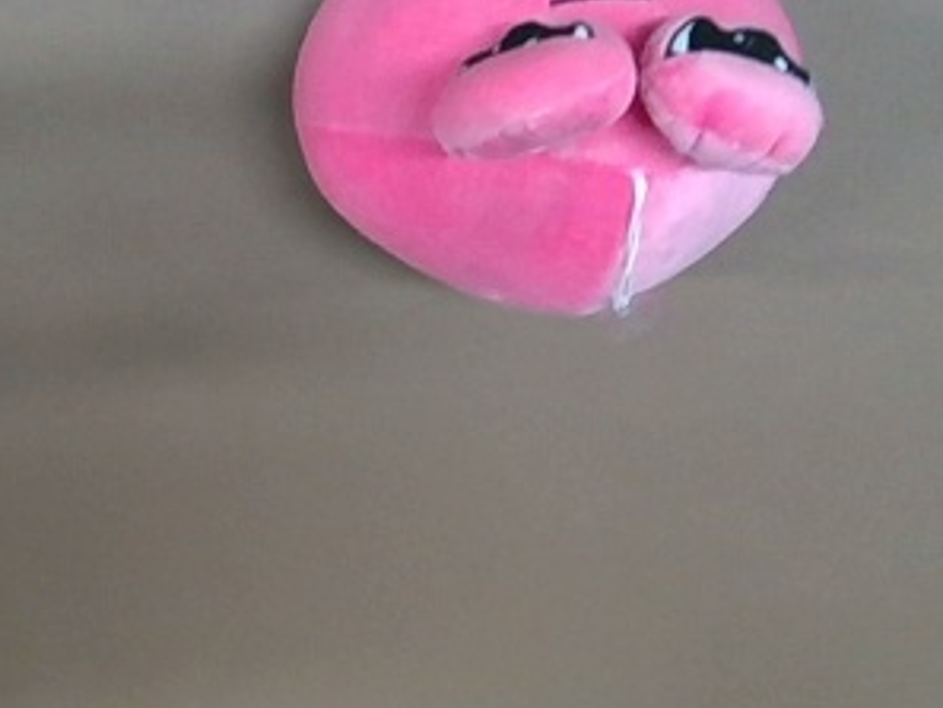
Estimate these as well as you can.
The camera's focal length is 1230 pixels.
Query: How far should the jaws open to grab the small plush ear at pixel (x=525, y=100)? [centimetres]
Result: 2.9 cm
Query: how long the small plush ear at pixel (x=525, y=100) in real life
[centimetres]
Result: 6.0 cm
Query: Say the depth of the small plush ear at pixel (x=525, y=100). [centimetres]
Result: 34.8 cm
